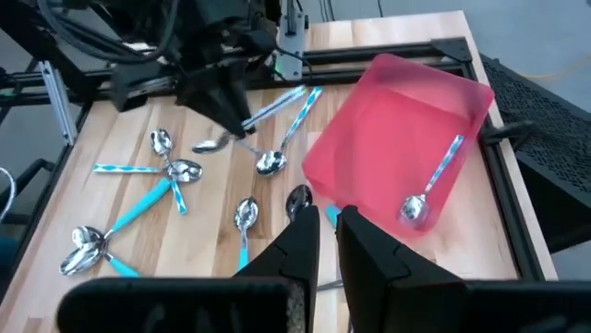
Q1. From the camera's view, which way should the gripper move to reach the teal handle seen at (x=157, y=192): right or left?
A1. left

Q2. Turning the photo upside down by flipping it top to bottom, on which side would the teal handle appear, left or right?
A2. left

